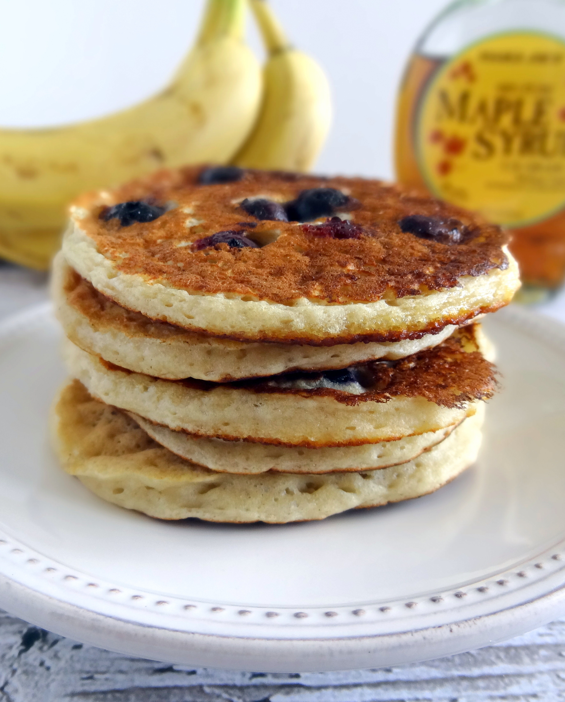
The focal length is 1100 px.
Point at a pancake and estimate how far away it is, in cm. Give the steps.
Position in the image: (287, 255)
Endpoints: (66, 237), (516, 276)
Size in the image = sqrt((516 - 66)**2 + (276 - 237)**2) = 452 px
Physical size ~ 9.7 cm
Distance = focal length * physical size / size in the image = 1100 * 9.7 / 452 = 23.6 cm
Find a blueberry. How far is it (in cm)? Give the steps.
Position in the image: (435, 229)
Endpoints: (398, 222), (469, 234)
Size in the image = sqrt((469 - 398)**2 + (234 - 222)**2) = 72 px
Physical size ~ 1.6 cm
Distance = focal length * physical size / size in the image = 1100 * 1.6 / 72 = 24.4 cm
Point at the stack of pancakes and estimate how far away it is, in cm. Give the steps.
Position in the image: (273, 343)
Endpoints: (66, 356), (509, 300)
Size in the image = sqrt((509 - 66)**2 + (356 - 300)**2) = 447 px
Physical size ~ 9.4 cm
Distance = focal length * physical size / size in the image = 1100 * 9.4 / 447 = 23.1 cm
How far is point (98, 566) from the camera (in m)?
0.207
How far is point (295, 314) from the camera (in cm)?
21.4
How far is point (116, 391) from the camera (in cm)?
23.3
